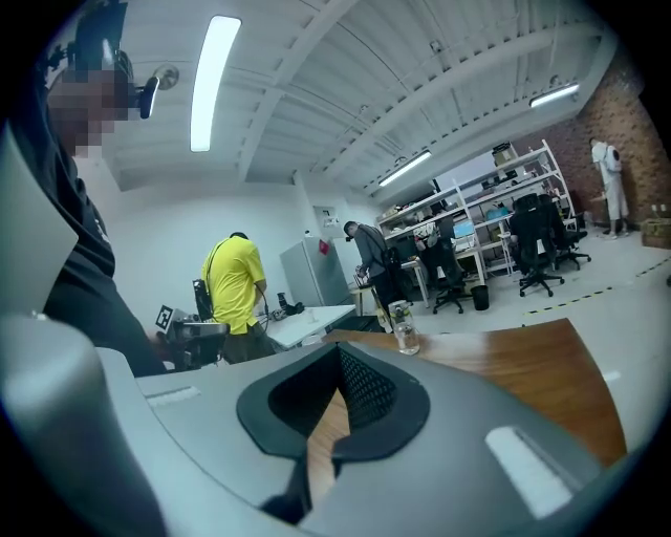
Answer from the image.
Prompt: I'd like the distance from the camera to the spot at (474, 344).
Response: 34.0 centimeters

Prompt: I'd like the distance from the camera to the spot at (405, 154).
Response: 285.1 centimeters

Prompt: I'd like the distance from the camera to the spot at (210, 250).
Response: 151.6 centimeters

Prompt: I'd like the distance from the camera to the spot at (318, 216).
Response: 240.6 centimeters

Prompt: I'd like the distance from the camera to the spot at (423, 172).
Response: 309.1 centimeters

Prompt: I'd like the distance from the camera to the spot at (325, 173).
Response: 274.9 centimeters

